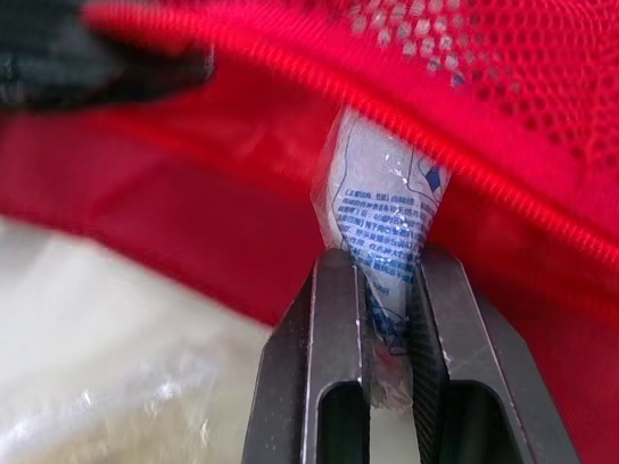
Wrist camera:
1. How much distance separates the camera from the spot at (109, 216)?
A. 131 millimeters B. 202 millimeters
A
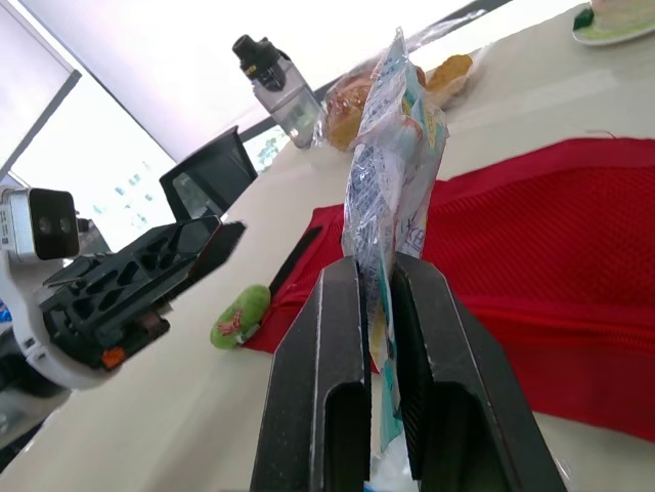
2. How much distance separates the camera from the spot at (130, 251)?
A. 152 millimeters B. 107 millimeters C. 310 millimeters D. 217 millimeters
D
